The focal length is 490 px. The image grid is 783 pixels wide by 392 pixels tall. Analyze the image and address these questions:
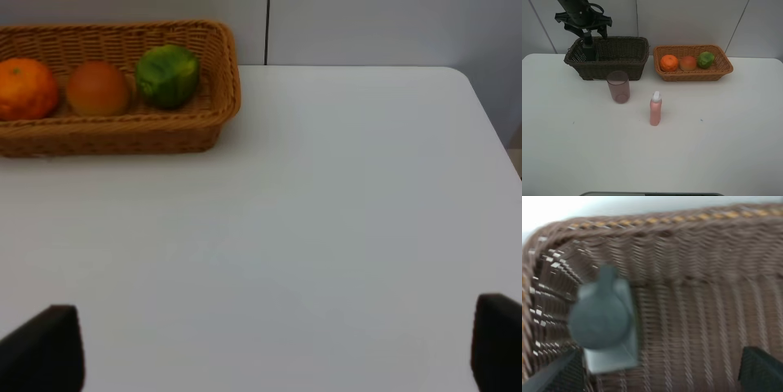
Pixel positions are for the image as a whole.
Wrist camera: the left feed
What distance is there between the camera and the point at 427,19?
23.19 inches

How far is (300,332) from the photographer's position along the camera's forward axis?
1.302ft

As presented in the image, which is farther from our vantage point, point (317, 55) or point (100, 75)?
point (317, 55)

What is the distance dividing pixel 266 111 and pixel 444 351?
32.9 centimetres

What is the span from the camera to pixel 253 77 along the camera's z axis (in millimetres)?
630

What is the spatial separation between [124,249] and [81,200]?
0.257 feet

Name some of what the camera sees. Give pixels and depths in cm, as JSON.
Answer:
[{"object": "bare white bench", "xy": [326, 205], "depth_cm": 49.0}]

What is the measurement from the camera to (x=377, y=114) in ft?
1.93

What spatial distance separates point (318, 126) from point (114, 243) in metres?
0.27

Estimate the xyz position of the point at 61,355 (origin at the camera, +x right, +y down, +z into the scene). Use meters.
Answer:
(-0.043, 0.034, 0.108)

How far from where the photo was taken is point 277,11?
582 mm

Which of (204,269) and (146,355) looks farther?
(204,269)

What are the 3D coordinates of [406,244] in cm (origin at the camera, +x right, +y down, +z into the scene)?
(13.7, 4.1, 46.0)

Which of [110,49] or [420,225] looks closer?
[420,225]

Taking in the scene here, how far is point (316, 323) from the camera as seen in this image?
403 millimetres

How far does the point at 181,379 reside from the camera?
369 mm

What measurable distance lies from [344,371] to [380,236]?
5.49 inches

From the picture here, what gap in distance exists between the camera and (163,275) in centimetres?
43.0
